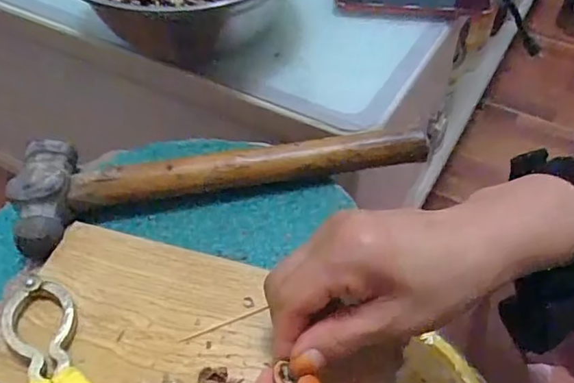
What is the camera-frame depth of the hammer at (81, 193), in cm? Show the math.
Edges: (14, 243), (427, 135)
True size across the view ~ 31.9 cm
Apparent size = sqrt((427 - 14)**2 + (243 - 135)**2) = 427 px
Focal length ~ 520 px
Depth = focal length * true size / apparent size = 520 * 31.9 / 427 = 38.8 cm
